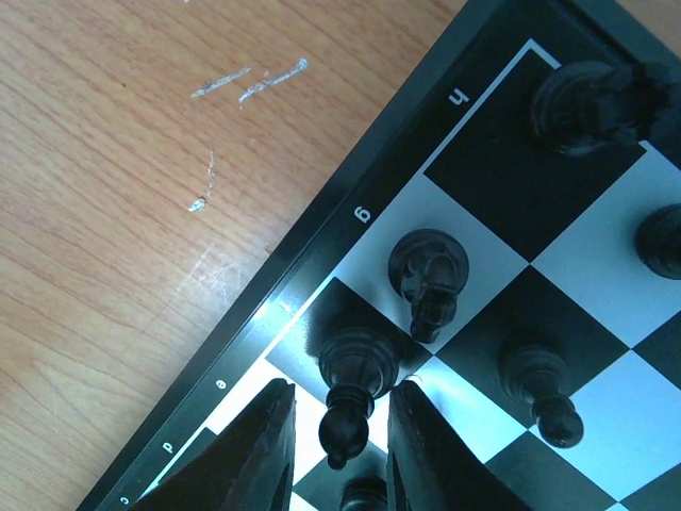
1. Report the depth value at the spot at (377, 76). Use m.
Maybe 0.102 metres.
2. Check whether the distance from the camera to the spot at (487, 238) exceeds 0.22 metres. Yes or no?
No.
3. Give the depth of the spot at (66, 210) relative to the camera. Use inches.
Roughly 5.0 inches.
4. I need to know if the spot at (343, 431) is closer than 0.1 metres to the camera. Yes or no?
Yes.
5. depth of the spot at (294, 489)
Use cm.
Somewhere near 12.3 centimetres.
